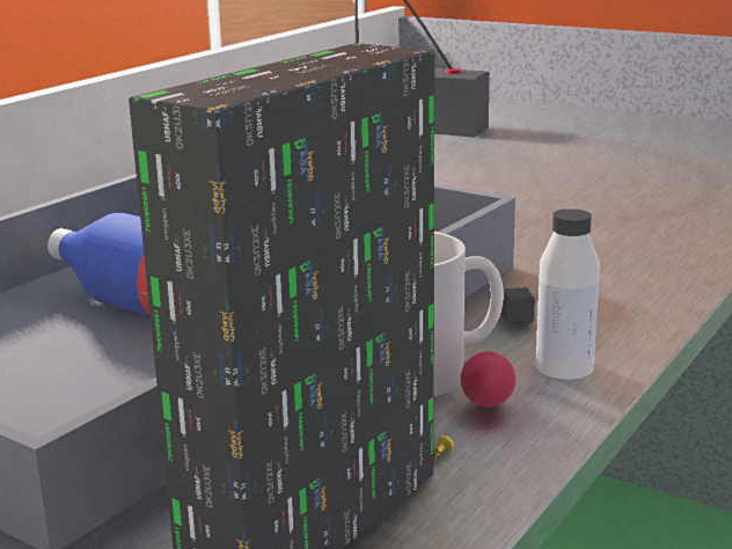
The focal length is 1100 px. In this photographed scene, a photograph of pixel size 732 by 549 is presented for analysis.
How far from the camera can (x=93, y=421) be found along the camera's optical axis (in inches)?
27.07

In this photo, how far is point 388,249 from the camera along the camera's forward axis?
0.657 meters

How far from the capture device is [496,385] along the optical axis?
0.827 m

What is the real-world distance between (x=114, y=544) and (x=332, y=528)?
0.141m

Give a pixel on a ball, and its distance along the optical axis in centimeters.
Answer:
(488, 379), 82.7 centimeters

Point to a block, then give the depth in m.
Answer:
(518, 306), 0.993 m

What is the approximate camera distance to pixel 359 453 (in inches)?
26.58

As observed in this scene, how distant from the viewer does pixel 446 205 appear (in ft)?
3.764

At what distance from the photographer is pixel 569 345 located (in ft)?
2.896

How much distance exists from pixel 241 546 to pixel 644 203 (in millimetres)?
866

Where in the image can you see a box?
(288,308)

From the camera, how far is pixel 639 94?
1774mm

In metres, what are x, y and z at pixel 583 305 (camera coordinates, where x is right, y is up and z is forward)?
(0.172, -0.024, 0.872)

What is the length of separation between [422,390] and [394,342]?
0.185 feet

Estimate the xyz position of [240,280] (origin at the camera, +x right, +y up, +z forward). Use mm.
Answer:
(-63, -3, 552)

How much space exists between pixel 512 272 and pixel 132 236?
38.4 centimetres

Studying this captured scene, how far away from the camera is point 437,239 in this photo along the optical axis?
90.1cm

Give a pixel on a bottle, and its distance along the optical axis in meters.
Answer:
[568,298], 0.868 meters

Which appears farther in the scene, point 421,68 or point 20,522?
point 20,522
